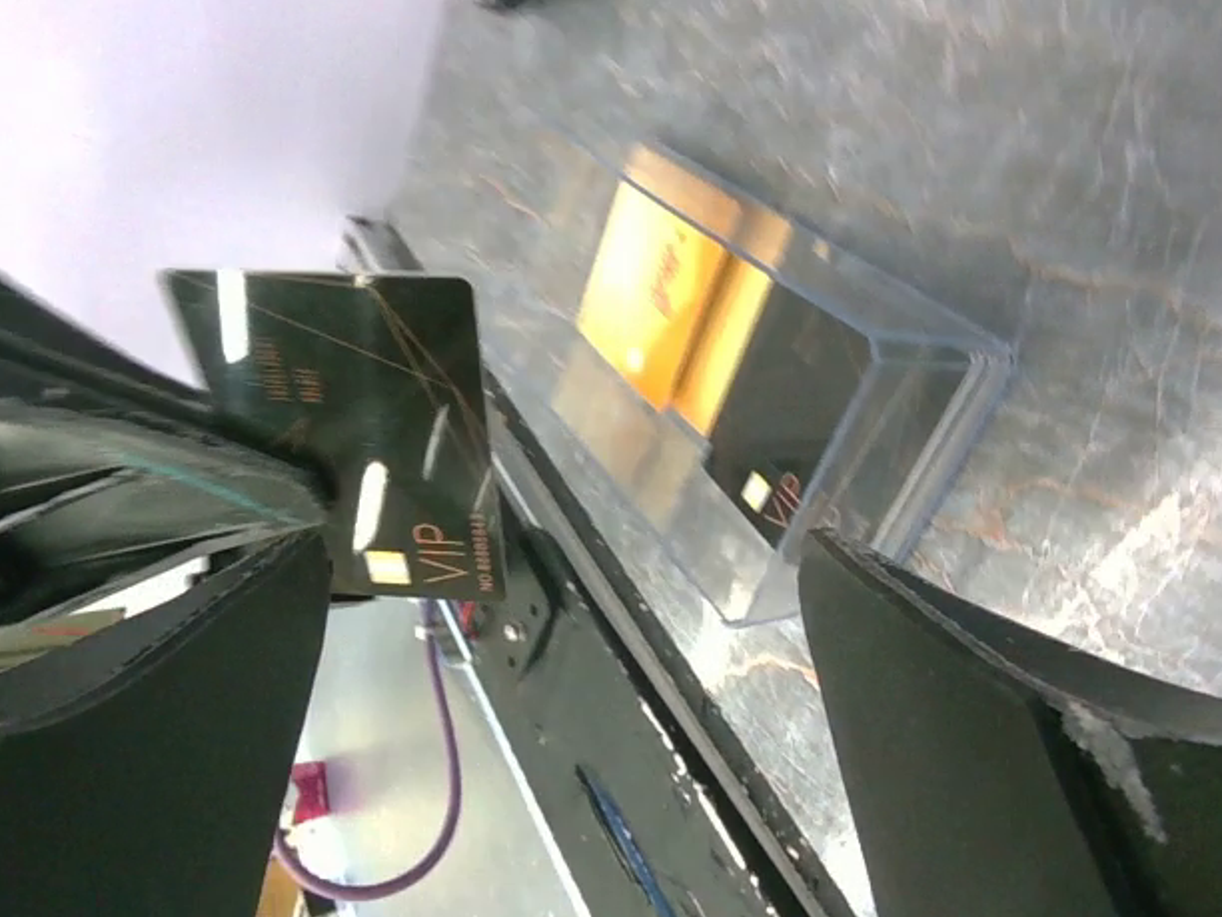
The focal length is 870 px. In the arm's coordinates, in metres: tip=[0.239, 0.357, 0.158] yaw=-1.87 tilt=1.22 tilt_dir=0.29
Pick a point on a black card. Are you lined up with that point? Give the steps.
Black card: pixel (336, 354)
Where the gripper would land if lowered vertically: (1035, 511)
Offset right in the image ~ -0.027 m
Offset up in the image ~ 0.034 m
Image right, in the arm's axes = (cos(yaw), sin(yaw)) = (cos(-1.87), sin(-1.87)) = (-0.295, -0.956)
Image up, in the arm's axes = (-sin(yaw), cos(yaw)) = (0.956, -0.295)
Move = offset right * image right + offset up * image up = -0.027 * (-0.295, -0.956) + 0.034 * (0.956, -0.295) = (0.040, 0.016) m
Target = tip + move = (0.239, 0.357) + (0.040, 0.016) = (0.279, 0.373) m
Length of the move = sqrt(0.040**2 + 0.016**2) = 0.043 m
Lined up (within 0.02 m)? 0.043 >= 0.02, so no
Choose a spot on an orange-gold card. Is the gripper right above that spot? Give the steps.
Orange-gold card: pixel (659, 258)
Where the gripper would land if lowered vertically: (1035, 511)
Offset right in the image ~ -0.142 m
Offset up in the image ~ 0.094 m
Image right, in the arm's axes = (cos(yaw), sin(yaw)) = (cos(-1.87), sin(-1.87)) = (-0.295, -0.956)
Image up, in the arm's axes = (-sin(yaw), cos(yaw)) = (0.956, -0.295)
Move = offset right * image right + offset up * image up = -0.142 * (-0.295, -0.956) + 0.094 * (0.956, -0.295) = (0.132, 0.108) m
Target = tip + move = (0.239, 0.357) + (0.132, 0.108) = (0.371, 0.465) m
Length of the move = sqrt(0.132**2 + 0.108**2) = 0.171 m
Lined up (within 0.02 m)? 0.171 >= 0.02, so no
